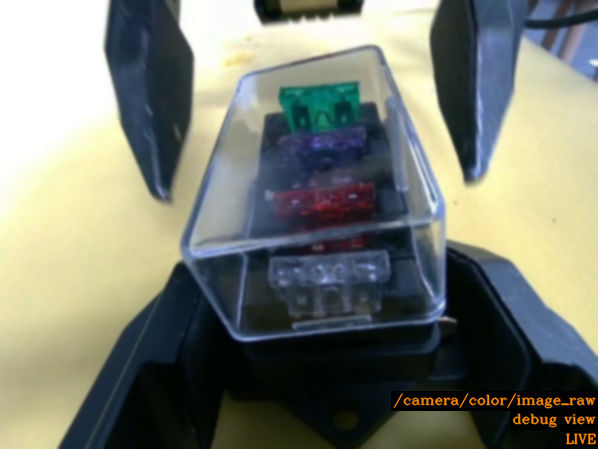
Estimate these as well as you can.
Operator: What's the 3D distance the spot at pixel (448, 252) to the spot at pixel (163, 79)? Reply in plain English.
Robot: The distance from the spot at pixel (448, 252) to the spot at pixel (163, 79) is 7.8 cm.
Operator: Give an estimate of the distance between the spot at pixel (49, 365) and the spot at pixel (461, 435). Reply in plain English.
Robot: From the spot at pixel (49, 365) to the spot at pixel (461, 435) it is 9.7 cm.
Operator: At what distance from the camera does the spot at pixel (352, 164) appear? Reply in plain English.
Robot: The depth of the spot at pixel (352, 164) is 7.8 cm.
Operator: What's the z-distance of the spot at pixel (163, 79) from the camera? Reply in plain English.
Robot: The range from the camera to the spot at pixel (163, 79) is 8.8 cm.
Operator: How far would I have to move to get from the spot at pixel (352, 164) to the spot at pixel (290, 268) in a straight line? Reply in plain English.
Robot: The direct distance between the spot at pixel (352, 164) and the spot at pixel (290, 268) works out to 3.0 cm.
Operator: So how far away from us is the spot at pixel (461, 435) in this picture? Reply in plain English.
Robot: The z-distance from the camera to the spot at pixel (461, 435) is 7.5 cm.
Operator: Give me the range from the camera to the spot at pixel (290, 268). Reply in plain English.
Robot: Looking through the camera, the spot at pixel (290, 268) is about 5.9 cm away.
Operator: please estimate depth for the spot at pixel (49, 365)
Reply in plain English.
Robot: The spot at pixel (49, 365) sits 8.9 cm from the camera.
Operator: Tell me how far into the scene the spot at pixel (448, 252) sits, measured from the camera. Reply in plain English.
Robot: The range from the camera to the spot at pixel (448, 252) is 8.1 cm.
